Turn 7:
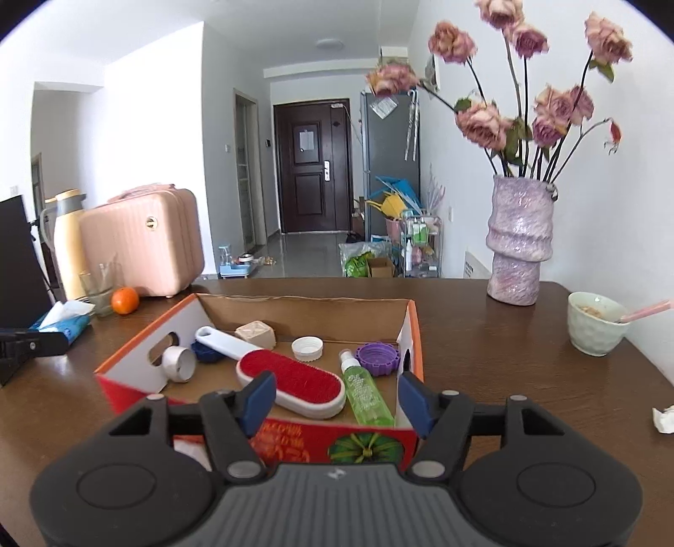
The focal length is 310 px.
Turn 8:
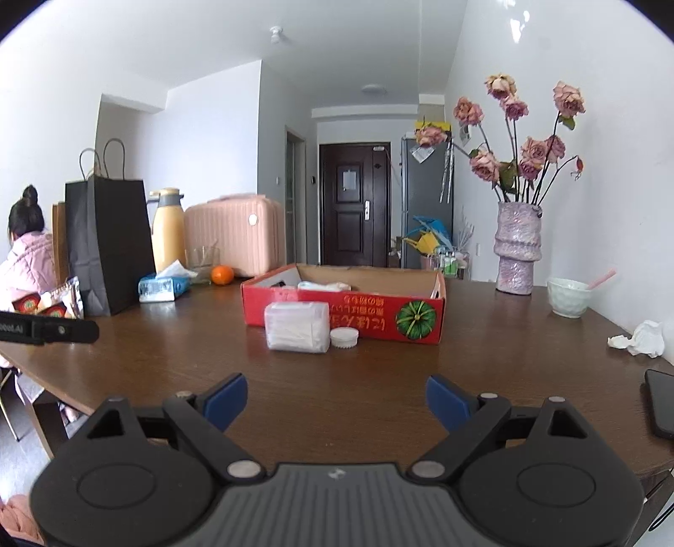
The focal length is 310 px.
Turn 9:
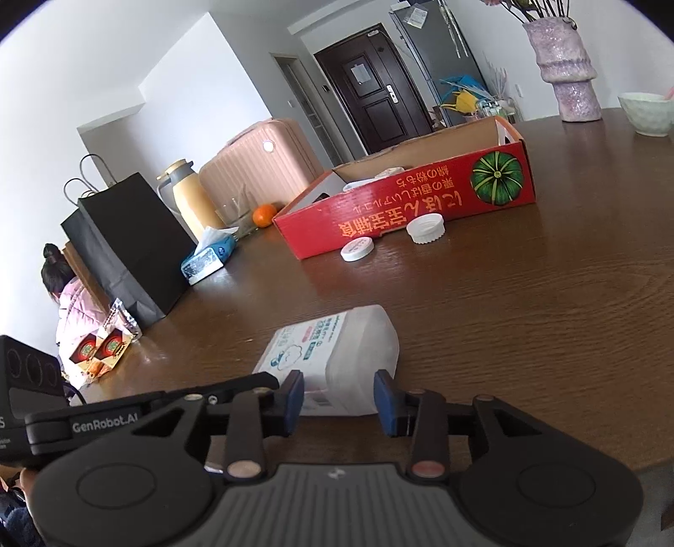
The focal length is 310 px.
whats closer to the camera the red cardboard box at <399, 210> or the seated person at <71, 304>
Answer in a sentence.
Looking at the red cardboard box at <399, 210> and the seated person at <71, 304>, what sits nearer the lens is the red cardboard box.
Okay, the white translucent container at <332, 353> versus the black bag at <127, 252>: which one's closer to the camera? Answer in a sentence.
In this photo, of the white translucent container at <332, 353> and the black bag at <127, 252>, the one closer to the camera is the white translucent container.
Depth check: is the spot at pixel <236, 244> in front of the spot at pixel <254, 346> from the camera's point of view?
No
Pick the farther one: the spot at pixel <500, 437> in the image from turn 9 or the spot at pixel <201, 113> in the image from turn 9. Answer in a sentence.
Comparing the spot at pixel <500, 437> in the image from turn 9 with the spot at pixel <201, 113> in the image from turn 9, the object at greater depth is the spot at pixel <201, 113> in the image from turn 9.
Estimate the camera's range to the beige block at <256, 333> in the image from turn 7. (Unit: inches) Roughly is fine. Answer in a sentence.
From where the picture was taken, the beige block at <256, 333> in the image from turn 7 is about 16 inches away.
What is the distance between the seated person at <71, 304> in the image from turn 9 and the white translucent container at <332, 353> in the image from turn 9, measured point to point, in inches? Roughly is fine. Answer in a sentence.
Going straight from the seated person at <71, 304> in the image from turn 9 to the white translucent container at <332, 353> in the image from turn 9 covers 45 inches.
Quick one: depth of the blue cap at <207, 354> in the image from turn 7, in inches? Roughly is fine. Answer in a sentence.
The camera sees the blue cap at <207, 354> in the image from turn 7 at a depth of 15 inches.
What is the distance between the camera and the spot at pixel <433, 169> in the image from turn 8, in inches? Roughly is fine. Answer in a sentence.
The spot at pixel <433, 169> in the image from turn 8 sits 116 inches from the camera.
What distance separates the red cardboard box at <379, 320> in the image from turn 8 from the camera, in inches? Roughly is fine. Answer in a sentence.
The red cardboard box at <379, 320> in the image from turn 8 is at a depth of 18 inches.
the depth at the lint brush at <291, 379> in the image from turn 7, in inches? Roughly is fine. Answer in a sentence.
The z-distance from the camera to the lint brush at <291, 379> in the image from turn 7 is 12 inches.
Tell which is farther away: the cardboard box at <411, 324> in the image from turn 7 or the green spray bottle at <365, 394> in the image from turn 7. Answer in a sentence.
Measured from the camera, the farther of the cardboard box at <411, 324> in the image from turn 7 and the green spray bottle at <365, 394> in the image from turn 7 is the cardboard box.
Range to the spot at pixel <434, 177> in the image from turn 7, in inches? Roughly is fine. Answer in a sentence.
Relative to the camera, the spot at pixel <434, 177> in the image from turn 7 sits at a depth of 84 inches.
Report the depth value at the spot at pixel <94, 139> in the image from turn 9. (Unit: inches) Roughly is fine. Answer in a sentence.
The depth of the spot at pixel <94, 139> in the image from turn 9 is 98 inches.
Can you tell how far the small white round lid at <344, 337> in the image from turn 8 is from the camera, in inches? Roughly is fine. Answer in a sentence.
The z-distance from the camera to the small white round lid at <344, 337> in the image from turn 8 is 17 inches.
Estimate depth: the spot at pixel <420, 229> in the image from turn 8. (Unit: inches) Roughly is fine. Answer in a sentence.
The camera's distance to the spot at pixel <420, 229> in the image from turn 8 comes out to 116 inches.
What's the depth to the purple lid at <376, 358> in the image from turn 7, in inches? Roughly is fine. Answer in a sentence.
The purple lid at <376, 358> in the image from turn 7 has a depth from the camera of 14 inches.
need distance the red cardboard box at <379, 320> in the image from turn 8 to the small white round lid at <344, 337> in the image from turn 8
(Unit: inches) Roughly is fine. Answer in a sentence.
The vector from the red cardboard box at <379, 320> in the image from turn 8 to the small white round lid at <344, 337> in the image from turn 8 has a length of 2 inches.
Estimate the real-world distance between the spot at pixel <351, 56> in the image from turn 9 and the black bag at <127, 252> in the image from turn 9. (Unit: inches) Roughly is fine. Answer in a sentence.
A string stretched from the spot at pixel <351, 56> in the image from turn 9 to the black bag at <127, 252> in the image from turn 9 would measure 187 inches.
